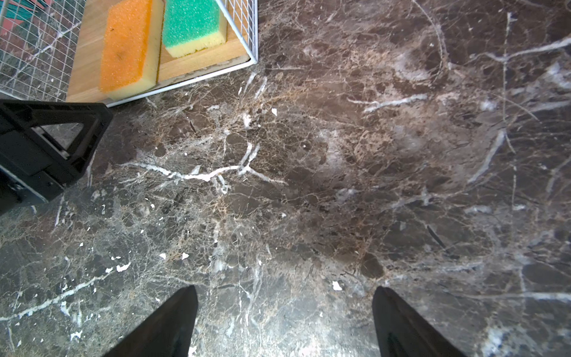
Prompt: Need the left-right offset of the sponge at (x=131, y=47) wrt the fingertips. I need it in cm.
Response: 17.3 left

